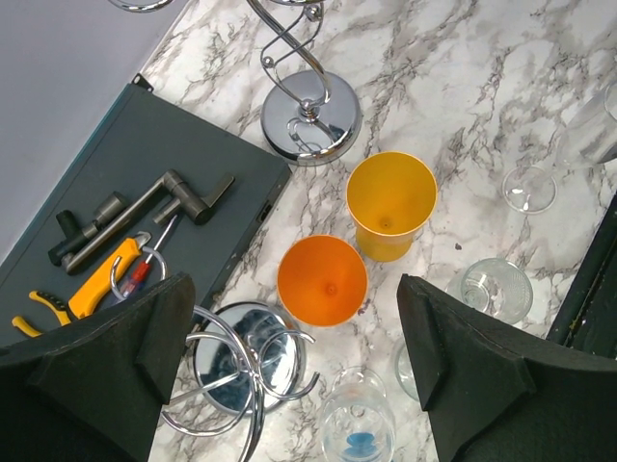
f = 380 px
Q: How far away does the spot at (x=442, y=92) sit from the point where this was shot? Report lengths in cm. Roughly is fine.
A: about 54 cm
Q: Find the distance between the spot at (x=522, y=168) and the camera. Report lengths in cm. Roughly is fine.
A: about 50 cm
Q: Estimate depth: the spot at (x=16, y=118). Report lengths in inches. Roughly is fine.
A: about 20 in
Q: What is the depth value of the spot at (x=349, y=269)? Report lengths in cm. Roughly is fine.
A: about 40 cm
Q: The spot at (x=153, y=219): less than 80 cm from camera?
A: yes
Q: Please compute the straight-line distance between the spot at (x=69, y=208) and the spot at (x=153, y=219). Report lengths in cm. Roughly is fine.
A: about 15 cm
